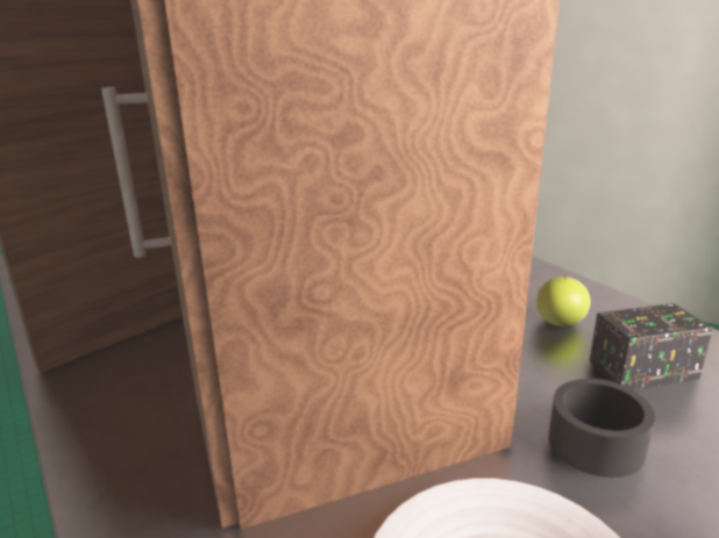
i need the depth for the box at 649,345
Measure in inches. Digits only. 26
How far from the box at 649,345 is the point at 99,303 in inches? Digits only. 27
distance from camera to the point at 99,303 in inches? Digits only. 30
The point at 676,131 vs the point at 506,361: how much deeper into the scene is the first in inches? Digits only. 70
